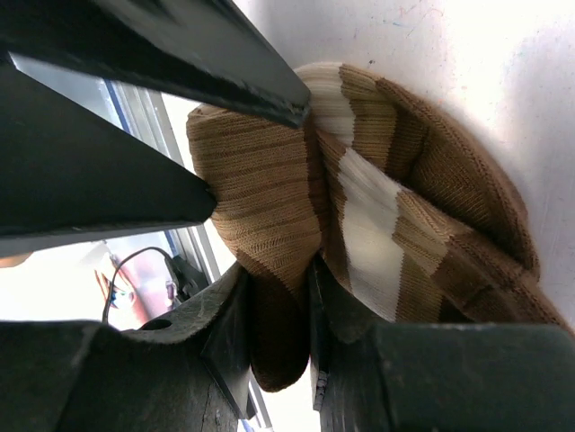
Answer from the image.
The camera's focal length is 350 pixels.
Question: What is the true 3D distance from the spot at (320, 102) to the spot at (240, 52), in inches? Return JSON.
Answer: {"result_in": 1.7}

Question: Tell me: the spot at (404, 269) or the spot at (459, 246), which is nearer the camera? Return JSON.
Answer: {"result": "spot at (459, 246)"}

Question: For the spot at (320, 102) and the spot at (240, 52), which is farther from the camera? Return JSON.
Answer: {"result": "spot at (320, 102)"}

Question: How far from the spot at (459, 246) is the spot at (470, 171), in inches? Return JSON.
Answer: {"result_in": 0.7}

